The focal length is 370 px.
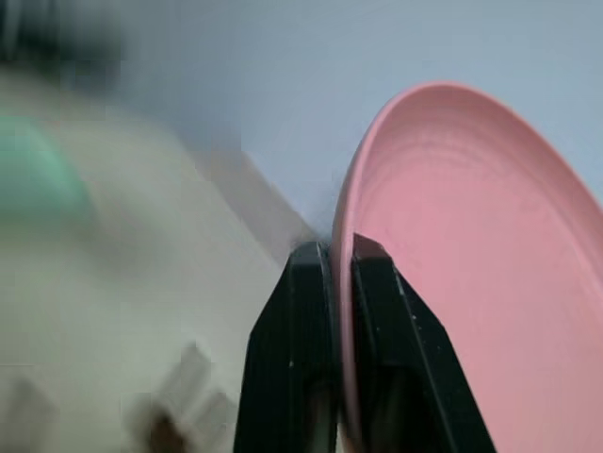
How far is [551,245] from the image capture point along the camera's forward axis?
0.183 metres

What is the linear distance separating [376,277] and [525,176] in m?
0.150

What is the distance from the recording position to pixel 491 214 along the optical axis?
6.61 inches

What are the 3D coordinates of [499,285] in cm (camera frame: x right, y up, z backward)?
(8.6, -2.5, -15.8)

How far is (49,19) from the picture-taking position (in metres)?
0.816

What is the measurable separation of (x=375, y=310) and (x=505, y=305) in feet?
0.390

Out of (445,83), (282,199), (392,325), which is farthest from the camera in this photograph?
(282,199)

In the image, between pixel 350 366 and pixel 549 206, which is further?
pixel 549 206

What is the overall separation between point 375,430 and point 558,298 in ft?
0.518

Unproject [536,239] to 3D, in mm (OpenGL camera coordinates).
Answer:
(116, -6, -179)

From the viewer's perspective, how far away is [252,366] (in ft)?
0.196

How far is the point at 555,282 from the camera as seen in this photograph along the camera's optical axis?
17.8cm

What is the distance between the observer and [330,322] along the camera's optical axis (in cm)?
6.4

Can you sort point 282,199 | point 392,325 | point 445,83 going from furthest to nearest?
point 282,199 > point 445,83 > point 392,325

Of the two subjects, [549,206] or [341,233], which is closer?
[341,233]

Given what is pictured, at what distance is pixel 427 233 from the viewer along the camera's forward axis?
143mm

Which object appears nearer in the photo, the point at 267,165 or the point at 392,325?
the point at 392,325

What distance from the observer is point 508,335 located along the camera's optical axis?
5.89 inches

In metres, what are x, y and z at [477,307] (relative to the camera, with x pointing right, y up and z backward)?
(0.071, -0.032, -0.146)

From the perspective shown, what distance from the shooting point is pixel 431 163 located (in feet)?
0.496

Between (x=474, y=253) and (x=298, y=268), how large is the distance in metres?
0.111

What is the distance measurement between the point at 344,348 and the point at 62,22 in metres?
1.065
